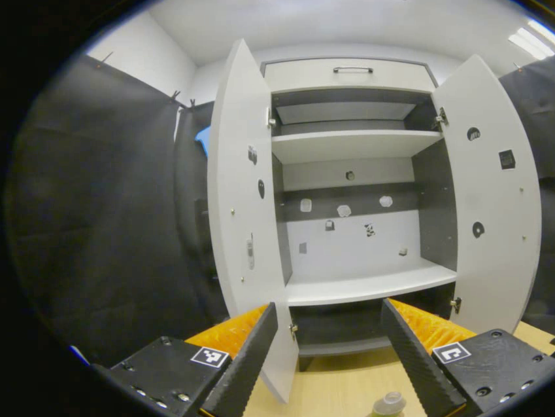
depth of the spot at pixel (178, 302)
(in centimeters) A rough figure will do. 90 centimeters or so.
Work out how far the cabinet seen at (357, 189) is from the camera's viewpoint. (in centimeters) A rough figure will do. 67 centimeters.
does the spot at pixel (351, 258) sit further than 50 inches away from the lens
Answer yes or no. No
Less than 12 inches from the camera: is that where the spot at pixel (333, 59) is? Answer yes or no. No
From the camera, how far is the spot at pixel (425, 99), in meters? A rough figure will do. That's 0.42 meters.
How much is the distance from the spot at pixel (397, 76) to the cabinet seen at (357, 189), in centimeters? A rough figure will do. Roughly 44 centimeters in a straight line.
